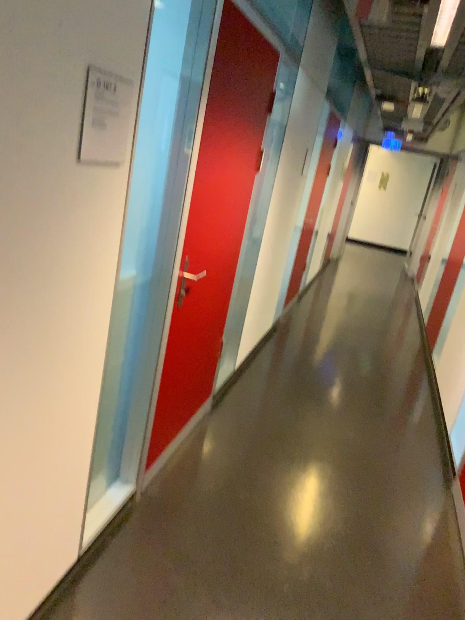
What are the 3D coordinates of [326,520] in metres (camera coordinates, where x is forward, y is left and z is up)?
(2.48, -0.46, -1.05)

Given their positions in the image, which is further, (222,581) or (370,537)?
(370,537)

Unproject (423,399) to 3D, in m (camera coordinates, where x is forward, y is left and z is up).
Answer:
(4.04, -1.51, -0.76)

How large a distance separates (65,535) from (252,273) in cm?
205

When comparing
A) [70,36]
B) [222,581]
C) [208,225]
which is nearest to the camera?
[70,36]

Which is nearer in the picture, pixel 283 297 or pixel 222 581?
pixel 222 581

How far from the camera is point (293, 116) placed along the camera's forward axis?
11.7ft

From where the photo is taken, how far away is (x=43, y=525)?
1.58 m

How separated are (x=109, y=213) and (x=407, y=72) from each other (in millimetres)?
3004

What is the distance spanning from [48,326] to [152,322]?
810mm

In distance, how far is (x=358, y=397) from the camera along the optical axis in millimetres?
3941

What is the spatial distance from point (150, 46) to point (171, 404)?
1.59 metres

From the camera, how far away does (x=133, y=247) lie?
190cm

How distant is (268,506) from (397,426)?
1438 millimetres

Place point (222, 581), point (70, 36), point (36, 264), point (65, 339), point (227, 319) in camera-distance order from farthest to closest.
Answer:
point (227, 319) → point (222, 581) → point (65, 339) → point (36, 264) → point (70, 36)

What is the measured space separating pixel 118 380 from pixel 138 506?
66cm

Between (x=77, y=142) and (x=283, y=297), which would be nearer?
(x=77, y=142)

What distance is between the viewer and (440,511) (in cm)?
275

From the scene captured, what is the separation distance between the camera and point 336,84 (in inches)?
171

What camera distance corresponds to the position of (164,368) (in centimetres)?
230

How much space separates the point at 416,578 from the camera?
224 cm

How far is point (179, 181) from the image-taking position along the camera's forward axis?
1.94 meters

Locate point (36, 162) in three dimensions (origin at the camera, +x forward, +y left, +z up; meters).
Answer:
(1.10, 0.42, 0.30)
